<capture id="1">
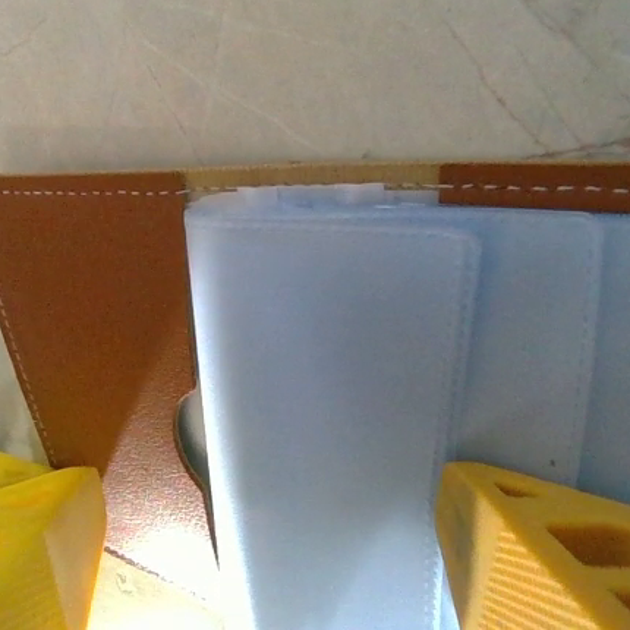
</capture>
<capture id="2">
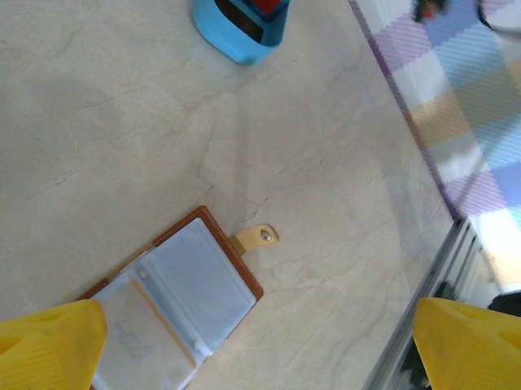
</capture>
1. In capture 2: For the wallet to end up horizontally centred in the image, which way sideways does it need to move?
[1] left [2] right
2
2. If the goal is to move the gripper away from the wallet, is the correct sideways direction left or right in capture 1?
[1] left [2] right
2
